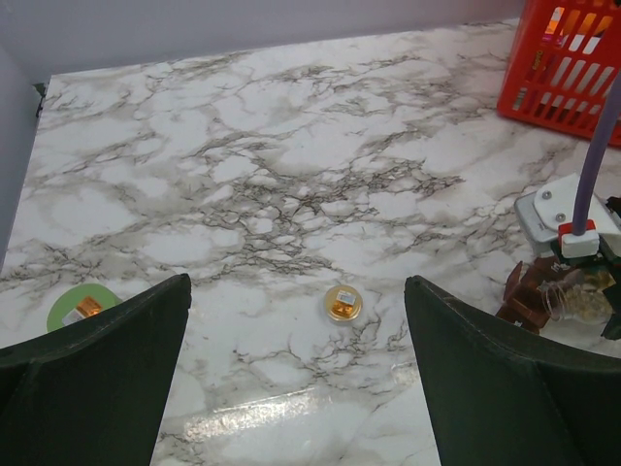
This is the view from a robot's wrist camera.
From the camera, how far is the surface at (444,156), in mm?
496 millimeters

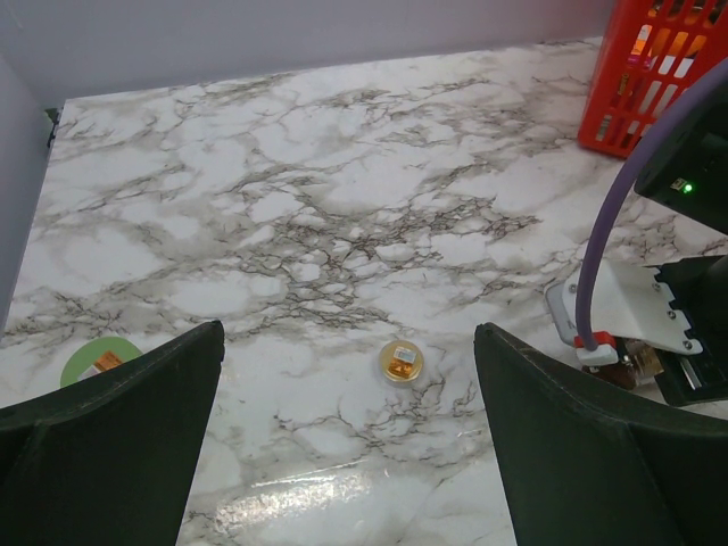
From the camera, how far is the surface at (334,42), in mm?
626 millimeters

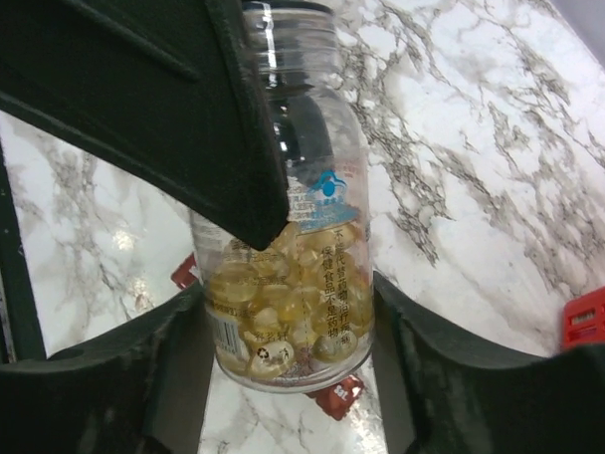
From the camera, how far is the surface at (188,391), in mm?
105 millimeters

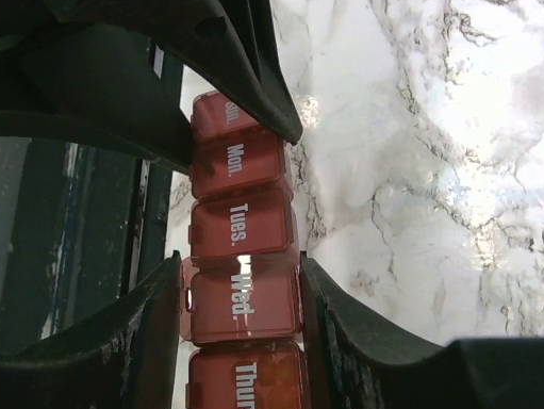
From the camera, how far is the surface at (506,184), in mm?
231 millimeters

